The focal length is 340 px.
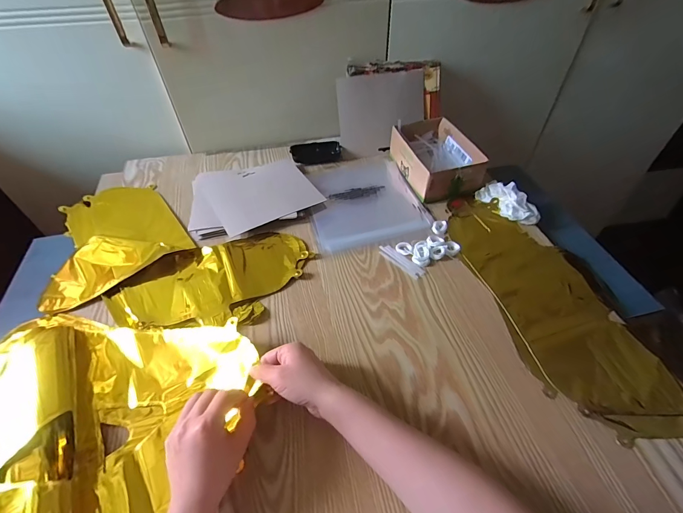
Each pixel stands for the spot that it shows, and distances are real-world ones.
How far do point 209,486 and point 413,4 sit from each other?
3.861ft

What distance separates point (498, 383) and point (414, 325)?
0.13m

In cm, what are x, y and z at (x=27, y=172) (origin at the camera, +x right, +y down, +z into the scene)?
(-75.8, -20.2, 82.5)

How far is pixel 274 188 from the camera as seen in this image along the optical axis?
685 mm

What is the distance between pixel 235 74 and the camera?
826 millimetres

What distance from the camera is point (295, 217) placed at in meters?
0.63

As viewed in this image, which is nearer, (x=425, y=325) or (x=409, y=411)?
(x=409, y=411)

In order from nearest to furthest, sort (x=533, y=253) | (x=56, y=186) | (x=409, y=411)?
(x=409, y=411), (x=533, y=253), (x=56, y=186)

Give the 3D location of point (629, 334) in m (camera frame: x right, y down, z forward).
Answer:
(0.408, 0.111, 0.485)

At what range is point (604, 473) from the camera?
37.0 cm

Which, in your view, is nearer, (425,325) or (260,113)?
(425,325)

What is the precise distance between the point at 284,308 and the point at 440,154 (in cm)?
47.7

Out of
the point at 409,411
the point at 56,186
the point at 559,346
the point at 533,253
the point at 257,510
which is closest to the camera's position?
the point at 257,510

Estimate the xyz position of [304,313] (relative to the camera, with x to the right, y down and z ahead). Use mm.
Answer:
(-54, 84, 507)

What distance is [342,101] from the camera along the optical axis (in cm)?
74.1

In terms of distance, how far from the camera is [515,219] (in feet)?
2.06

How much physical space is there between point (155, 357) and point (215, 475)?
0.642ft

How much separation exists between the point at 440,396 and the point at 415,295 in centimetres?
15.3

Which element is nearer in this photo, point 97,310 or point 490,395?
point 490,395

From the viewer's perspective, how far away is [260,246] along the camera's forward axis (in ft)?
1.92

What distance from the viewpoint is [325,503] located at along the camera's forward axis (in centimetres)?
35.2

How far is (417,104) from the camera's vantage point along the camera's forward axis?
773mm

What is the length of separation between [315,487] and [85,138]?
93.1 centimetres
